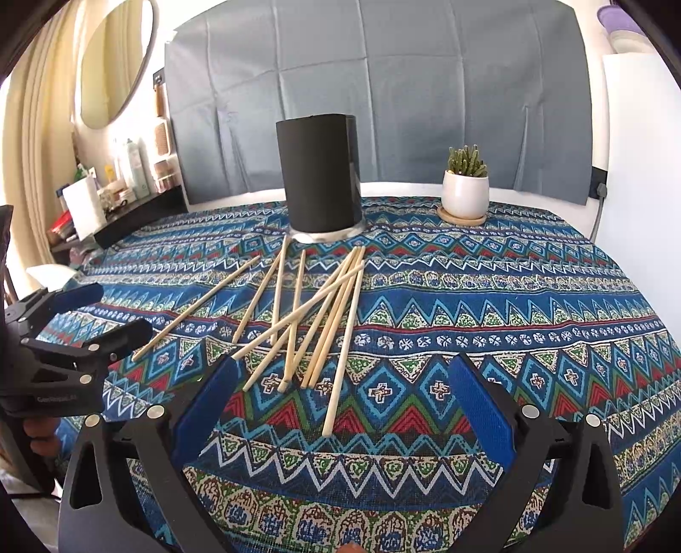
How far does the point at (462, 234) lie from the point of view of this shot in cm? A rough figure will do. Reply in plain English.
The point at (462, 234) sits about 33 cm away.
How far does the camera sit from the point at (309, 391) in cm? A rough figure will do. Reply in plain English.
Somewhere near 16 cm.
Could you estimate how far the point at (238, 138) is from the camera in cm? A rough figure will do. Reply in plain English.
57 cm from the camera.
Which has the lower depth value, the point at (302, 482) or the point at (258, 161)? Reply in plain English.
That would be the point at (302, 482).
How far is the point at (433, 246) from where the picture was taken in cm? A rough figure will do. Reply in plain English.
Depth: 30 cm.
